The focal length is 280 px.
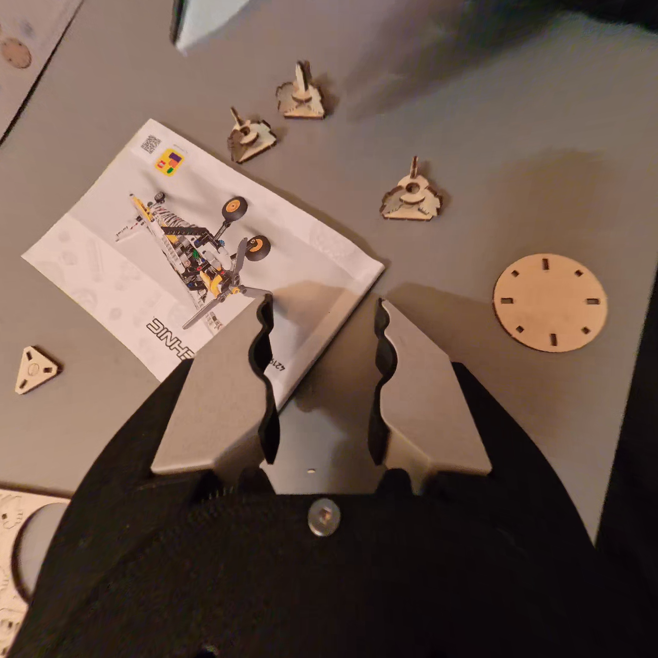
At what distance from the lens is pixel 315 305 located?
0.162 meters

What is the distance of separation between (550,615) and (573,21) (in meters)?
0.298

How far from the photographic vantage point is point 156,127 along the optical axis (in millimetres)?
197

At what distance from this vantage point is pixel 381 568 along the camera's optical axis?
4.4cm

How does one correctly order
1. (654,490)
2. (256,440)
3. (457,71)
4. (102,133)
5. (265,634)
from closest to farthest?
(265,634), (256,440), (654,490), (457,71), (102,133)

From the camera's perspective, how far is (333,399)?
0.496 ft

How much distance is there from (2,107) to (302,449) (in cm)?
33.3

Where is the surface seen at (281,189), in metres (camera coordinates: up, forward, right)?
(0.090, 0.178, -0.030)

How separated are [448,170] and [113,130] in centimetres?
23.8

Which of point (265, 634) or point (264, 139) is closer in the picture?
point (265, 634)

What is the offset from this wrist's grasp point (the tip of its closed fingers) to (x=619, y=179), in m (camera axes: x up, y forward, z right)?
(0.069, 0.001, 0.162)

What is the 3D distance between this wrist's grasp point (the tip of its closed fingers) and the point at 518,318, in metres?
0.100

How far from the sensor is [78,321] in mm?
178

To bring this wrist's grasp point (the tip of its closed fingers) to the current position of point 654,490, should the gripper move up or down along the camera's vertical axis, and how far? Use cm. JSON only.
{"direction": "down", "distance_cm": 9.0}

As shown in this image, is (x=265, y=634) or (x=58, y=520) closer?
(x=265, y=634)

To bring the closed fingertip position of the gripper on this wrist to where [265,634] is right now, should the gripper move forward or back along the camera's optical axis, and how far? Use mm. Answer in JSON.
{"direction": "back", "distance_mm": 115}

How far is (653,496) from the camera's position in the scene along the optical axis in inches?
5.08

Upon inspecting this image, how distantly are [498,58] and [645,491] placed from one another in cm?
25.7

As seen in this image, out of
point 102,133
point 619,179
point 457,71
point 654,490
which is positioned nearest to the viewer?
point 654,490

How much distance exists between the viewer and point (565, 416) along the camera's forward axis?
13.6cm

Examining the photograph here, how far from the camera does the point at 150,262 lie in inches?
7.09

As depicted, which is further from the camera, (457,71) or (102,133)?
(102,133)

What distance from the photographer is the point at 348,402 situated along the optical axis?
5.91 inches

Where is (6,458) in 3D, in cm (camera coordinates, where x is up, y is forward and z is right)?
(-7.8, 16.7, -19.5)

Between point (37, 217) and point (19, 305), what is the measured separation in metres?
0.064

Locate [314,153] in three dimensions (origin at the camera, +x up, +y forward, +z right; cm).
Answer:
(11.5, 18.0, -1.0)

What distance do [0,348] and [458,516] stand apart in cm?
27.3
